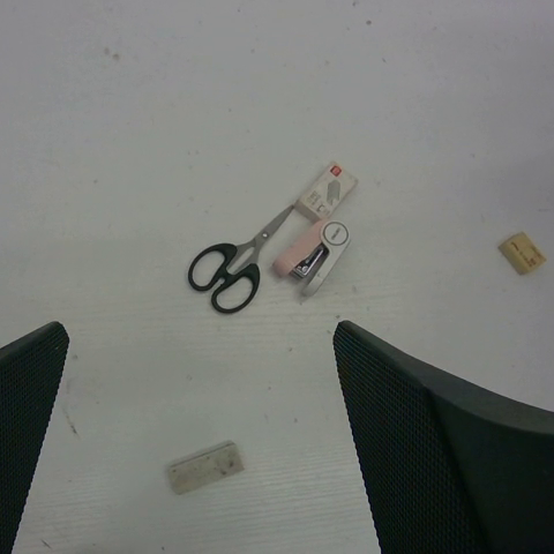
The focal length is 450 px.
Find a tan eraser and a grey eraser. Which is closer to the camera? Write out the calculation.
Tan eraser: pixel (523, 253), depth ≈ 39.4 cm
Grey eraser: pixel (207, 466), depth ≈ 33.6 cm
Comparison: 33.6 < 39.4
Closer to the camera: grey eraser
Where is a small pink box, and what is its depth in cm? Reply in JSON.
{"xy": [329, 187], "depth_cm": 39.4}
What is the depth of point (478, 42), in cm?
46.3
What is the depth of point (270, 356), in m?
0.370
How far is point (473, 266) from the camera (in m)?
0.401
